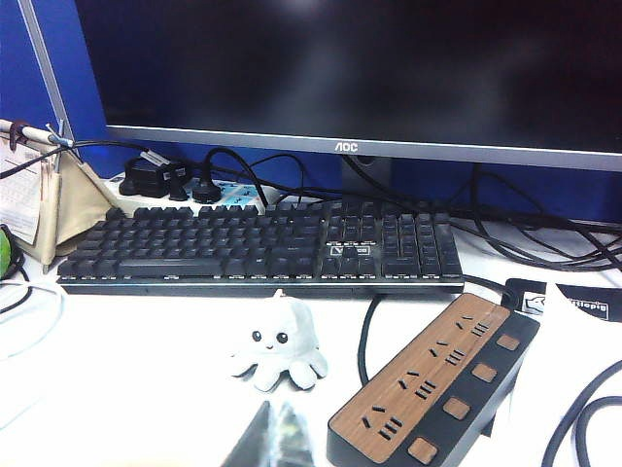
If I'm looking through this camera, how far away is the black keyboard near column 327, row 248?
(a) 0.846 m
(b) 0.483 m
(b) 0.483 m
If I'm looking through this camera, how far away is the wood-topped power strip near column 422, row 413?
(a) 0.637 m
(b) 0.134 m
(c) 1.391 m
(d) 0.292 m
(d) 0.292 m
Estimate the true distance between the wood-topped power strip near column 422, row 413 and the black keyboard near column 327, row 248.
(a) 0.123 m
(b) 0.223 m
(b) 0.223 m
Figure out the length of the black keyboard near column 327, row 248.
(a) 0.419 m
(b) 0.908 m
(a) 0.419 m
